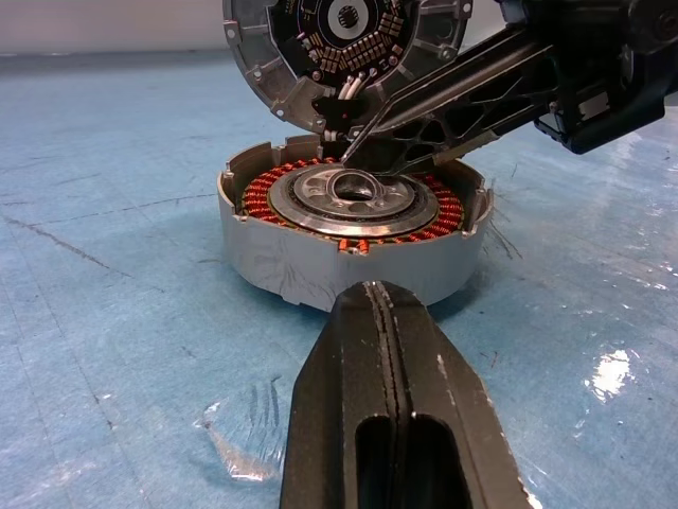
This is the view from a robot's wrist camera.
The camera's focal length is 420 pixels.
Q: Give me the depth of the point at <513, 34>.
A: 125 millimeters.
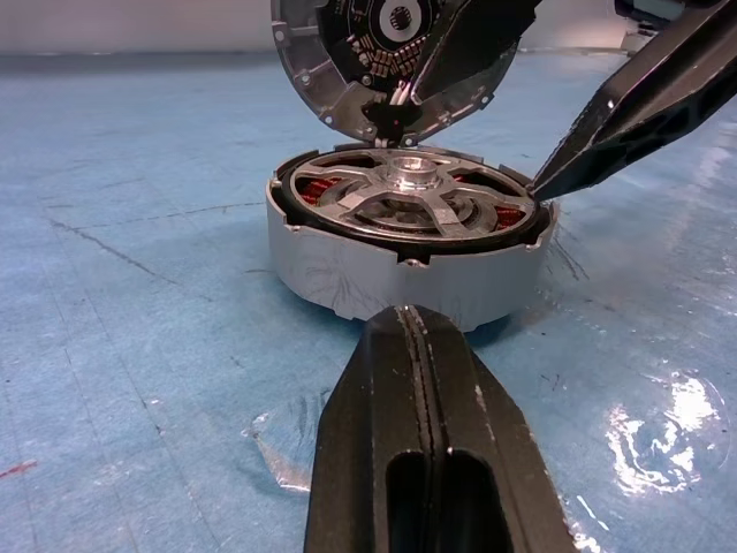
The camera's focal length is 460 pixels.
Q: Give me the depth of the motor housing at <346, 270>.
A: 125 millimeters.
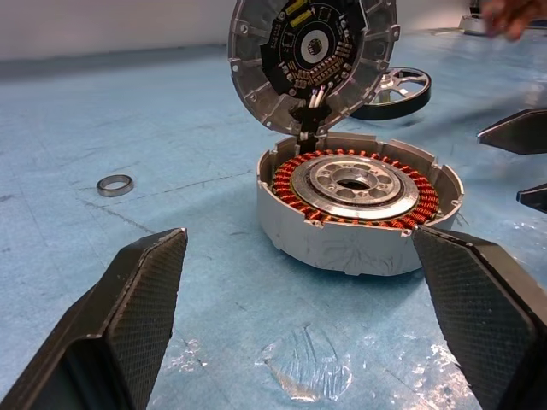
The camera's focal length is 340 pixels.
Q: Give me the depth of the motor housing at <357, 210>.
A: 149 millimeters.
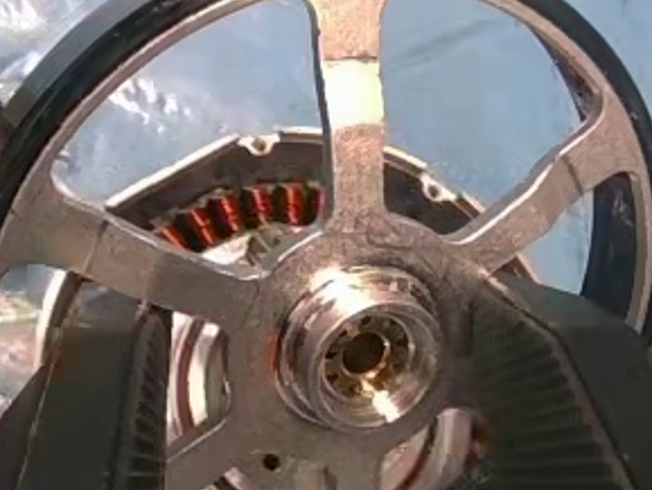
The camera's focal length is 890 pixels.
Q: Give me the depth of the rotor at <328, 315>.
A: 95 millimeters.
